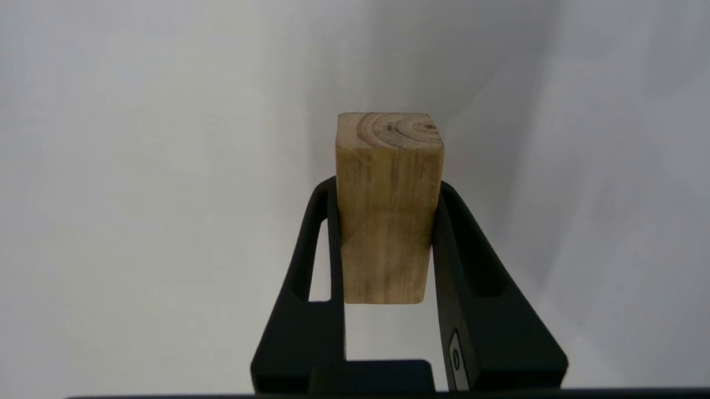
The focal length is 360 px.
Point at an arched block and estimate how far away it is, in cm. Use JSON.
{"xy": [389, 210], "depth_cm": 10.1}
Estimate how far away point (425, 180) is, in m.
0.096
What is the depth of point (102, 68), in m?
0.138
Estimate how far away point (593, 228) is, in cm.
15.4
